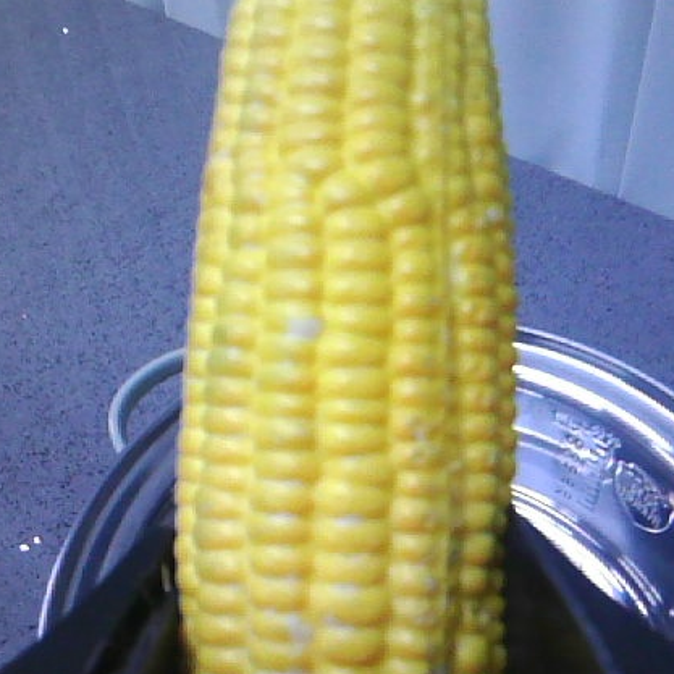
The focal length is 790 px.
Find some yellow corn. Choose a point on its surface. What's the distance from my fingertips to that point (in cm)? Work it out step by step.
Where the fingertips would meet: pixel (343, 584), depth ≈ 11.7 cm
Yellow corn: pixel (348, 437), depth ≈ 9.1 cm
Forward = object depth − fingertip depth = 9.1 − 11.7 = -2.6 cm
Right of the fingertips ≈ 0.0 cm
Down from the fingertips ≈ -2.4 cm
Straight-line distance = √(forward² + right² + down²) = √((-2.6)² + 0.0² + (-2.4)²) = 3.5 cm
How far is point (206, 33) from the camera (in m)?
0.855
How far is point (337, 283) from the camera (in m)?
0.092
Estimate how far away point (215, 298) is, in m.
0.099
